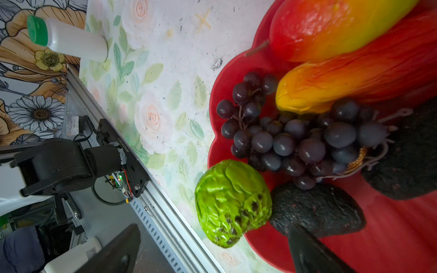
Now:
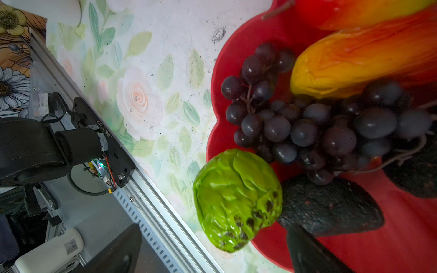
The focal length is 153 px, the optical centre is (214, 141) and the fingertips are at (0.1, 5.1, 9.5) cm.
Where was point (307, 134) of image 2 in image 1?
[285, 145]
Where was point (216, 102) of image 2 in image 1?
[214, 120]
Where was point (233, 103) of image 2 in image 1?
[227, 121]
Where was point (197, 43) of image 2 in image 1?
[200, 71]
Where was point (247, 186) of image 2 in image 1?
[236, 189]
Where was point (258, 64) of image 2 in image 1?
[245, 90]
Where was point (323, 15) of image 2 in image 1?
[290, 53]
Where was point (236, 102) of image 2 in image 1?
[229, 120]
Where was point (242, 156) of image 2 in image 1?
[234, 165]
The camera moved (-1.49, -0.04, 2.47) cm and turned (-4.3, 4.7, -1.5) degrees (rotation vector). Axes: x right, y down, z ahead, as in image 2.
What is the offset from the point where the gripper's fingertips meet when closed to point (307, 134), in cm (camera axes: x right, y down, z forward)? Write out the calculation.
Match in image 1: (285, 145)
Lens distortion: small
Corrected for the turn = (285, 145) rotated by (4.3, -4.7, 1.5) degrees = (270, 135)
Parallax in x = 270 - 307 = -37 px
Pixels from centre = 270 - 214 = 56 px
Depth = (focal length * move right - pixels from centre * move ahead) / parallax = (153 * (-1.49) - 56 * 2.47) / (-37) = (-227.97 - 138.32) / (-37) = -366.29 / (-37) = 9.9 cm
Right of the camera = (x - centre x) * depth / focal length = (307 - 214) * 9.9 / 153 = 6.0 cm
Down from the camera = (y - centre y) * depth / focal length = (134 - 141) * 9.9 / 153 = -0.5 cm
From the fingertips = (right, down, depth) - fingertips = (6.0, -0.5, 9.9) - (0.1, 5.1, 9.5) = (5.9, -5.6, 0.4) cm
Would the fingertips close on that exact spot? no
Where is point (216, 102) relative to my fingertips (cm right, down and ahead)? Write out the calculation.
Match in image 1: (214, 120)
Lens distortion: small
Corrected for the turn = (214, 120) rotated by (4.3, -4.7, 1.5) degrees = (202, 108)
Parallax in x = 202 - 216 = -14 px
Pixels from centre = 202 - 214 = -12 px
Depth = (focal length * move right - pixels from centre * move ahead) / parallax = (153 * (-1.49) - (-12) * 2.47) / (-14) = (-227.97 - (-29.64)) / (-14) = -198.33 / (-14) = 14.2 cm
Right of the camera ≈ 0.2 cm
Down from the camera ≈ -3.4 cm
From the fingertips = (right, down, depth) - fingertips = (0.2, -3.4, 14.2) - (0.1, 5.1, 9.5) = (0.1, -8.5, 4.7) cm
Would the fingertips close on that exact spot? no
